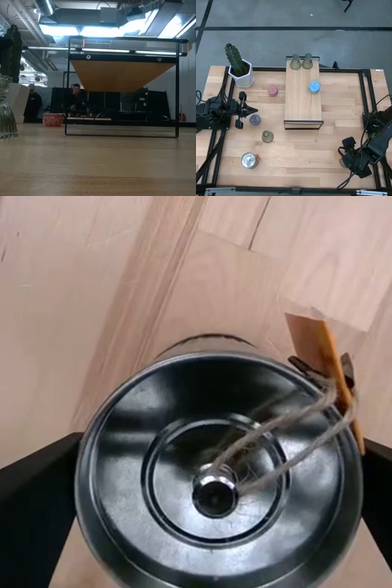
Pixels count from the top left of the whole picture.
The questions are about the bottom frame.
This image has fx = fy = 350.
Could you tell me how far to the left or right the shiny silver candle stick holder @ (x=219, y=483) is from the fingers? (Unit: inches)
From here, 0.1 in to the left.
